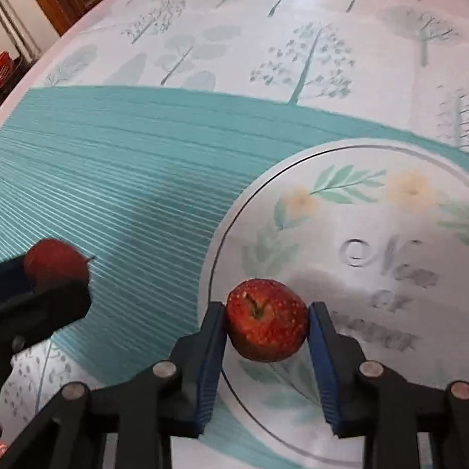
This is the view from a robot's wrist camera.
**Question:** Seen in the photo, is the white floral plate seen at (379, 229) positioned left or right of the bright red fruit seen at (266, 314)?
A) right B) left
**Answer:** A)

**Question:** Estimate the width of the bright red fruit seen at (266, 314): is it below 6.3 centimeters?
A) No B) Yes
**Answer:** B)

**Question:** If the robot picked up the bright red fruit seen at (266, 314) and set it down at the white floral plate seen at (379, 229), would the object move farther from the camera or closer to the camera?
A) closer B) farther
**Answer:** B)

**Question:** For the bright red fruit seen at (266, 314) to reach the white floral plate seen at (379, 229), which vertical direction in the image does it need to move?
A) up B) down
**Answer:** A)

